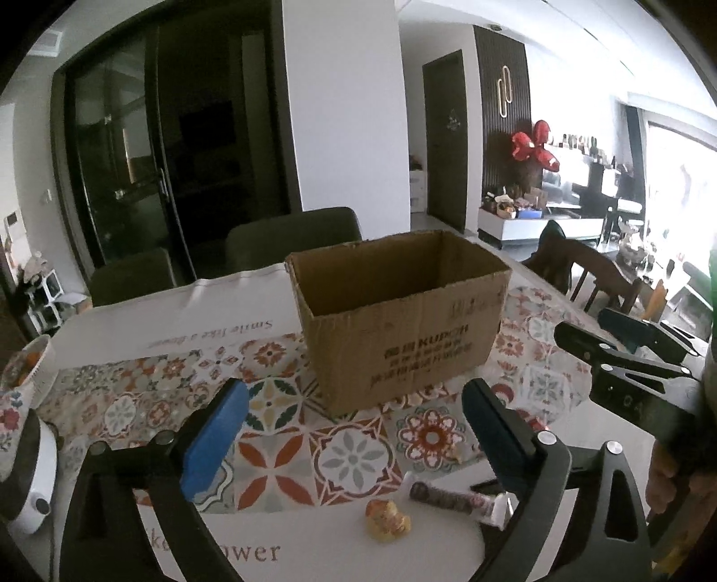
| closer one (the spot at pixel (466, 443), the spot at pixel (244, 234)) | the spot at pixel (466, 443) |
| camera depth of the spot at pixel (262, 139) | 1230 millimetres |
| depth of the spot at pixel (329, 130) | 1162 millimetres |
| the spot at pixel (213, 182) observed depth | 1309 millimetres |
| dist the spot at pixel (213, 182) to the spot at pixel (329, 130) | 715 millimetres |
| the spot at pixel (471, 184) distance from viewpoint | 2430 millimetres |
